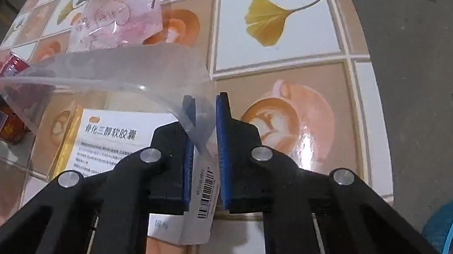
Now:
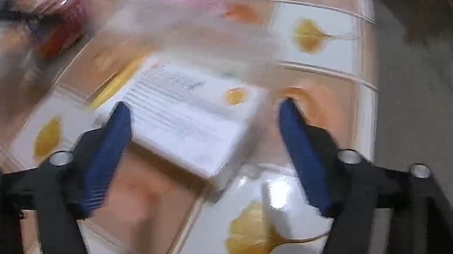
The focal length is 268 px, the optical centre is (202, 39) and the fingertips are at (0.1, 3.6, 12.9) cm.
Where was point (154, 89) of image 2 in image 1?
[96, 148]
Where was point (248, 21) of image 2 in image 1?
[188, 29]
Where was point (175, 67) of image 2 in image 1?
[112, 118]
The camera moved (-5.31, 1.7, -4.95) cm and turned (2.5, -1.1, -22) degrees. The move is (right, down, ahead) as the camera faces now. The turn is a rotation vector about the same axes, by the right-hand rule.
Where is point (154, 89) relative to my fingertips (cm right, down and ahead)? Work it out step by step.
In image 1: (96, 148)
Lens distortion: too large to triangulate
Estimated depth ≈ 19.3 cm
Right of the camera ≈ -3.6 cm
Down from the camera ≈ 3.7 cm
Offset = (right, down, depth) - fingertips = (-3.6, 3.7, 19.3) - (0.1, 3.6, 12.9) = (-3.7, 0.1, 6.4) cm
Between the fingers? no
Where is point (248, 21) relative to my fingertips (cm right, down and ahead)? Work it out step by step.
In image 1: (188, 29)
Lens distortion: small
With the camera's turn undone = (188, 29) rotated by (-2.5, 1.1, 22) degrees = (196, 37)
Disparity in x = 196 - 248 = -52 px
Pixels from centre = 196 - 202 = -6 px
Depth = (focal length * move right - pixels from centre * move ahead) / disparity = (268 * (-5.31) - (-6) * (-4.95)) / (-52) = (-1423.08 - 29.7) / (-52) = -1452.78 / (-52) = 27.9 cm
Right of the camera = (x - centre x) * depth / focal length = (248 - 202) * 27.9 / 268 = 4.8 cm
Down from the camera = (y - centre y) * depth / focal length = (21 - 39) * 27.9 / 268 = -1.9 cm
Offset = (right, down, depth) - fingertips = (4.8, -1.9, 27.9) - (0.1, 3.6, 12.9) = (4.7, -5.5, 15.0) cm
Between the fingers? no
